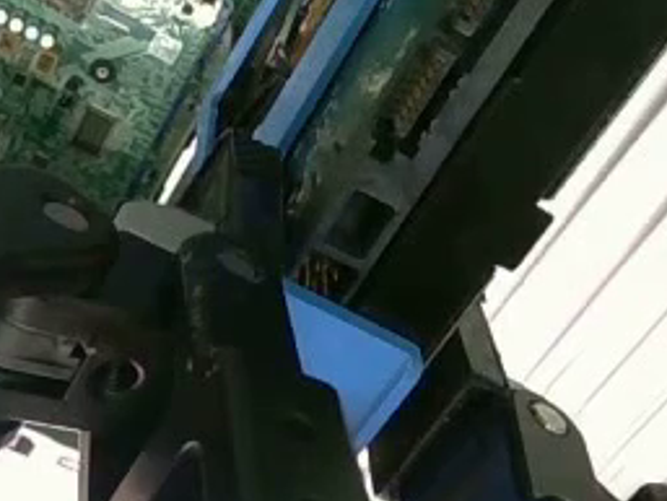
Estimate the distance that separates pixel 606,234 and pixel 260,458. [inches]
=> That's roughly 18.9 inches.
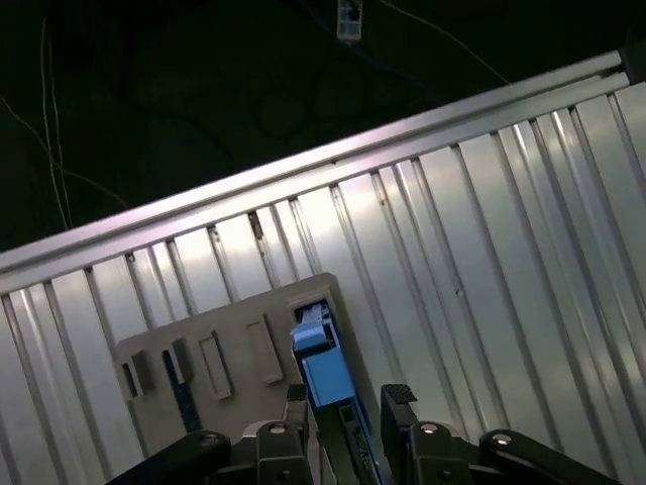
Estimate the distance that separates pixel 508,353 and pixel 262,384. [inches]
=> That's roughly 8.9 inches.
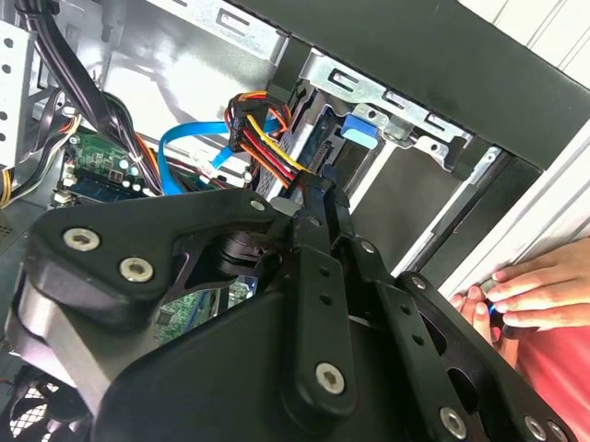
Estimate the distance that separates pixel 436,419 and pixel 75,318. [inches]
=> That's roughly 2.8 inches.
